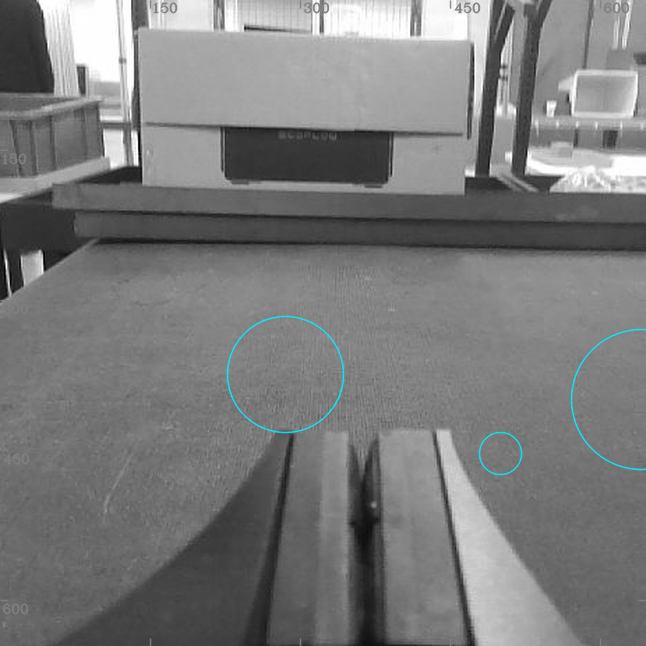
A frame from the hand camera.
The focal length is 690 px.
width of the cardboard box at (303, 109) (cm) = 20.7
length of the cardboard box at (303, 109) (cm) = 45.8
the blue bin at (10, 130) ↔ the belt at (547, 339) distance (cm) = 127.2
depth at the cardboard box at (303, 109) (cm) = 95.1
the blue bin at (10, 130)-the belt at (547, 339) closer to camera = belt
